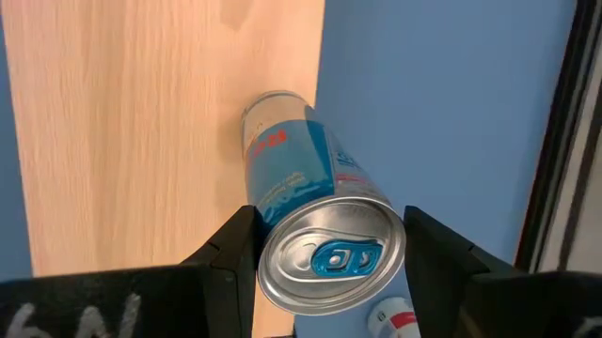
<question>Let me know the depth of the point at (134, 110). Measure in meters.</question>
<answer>About 0.207 m.</answer>
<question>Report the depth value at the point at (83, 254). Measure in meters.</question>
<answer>About 0.222 m.</answer>
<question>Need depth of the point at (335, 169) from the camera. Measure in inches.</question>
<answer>About 4.5 in.</answer>
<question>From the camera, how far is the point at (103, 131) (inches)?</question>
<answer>About 8.1 in.</answer>
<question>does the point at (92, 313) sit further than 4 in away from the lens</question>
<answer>No.</answer>
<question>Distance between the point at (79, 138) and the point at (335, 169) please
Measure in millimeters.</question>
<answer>About 187 mm.</answer>
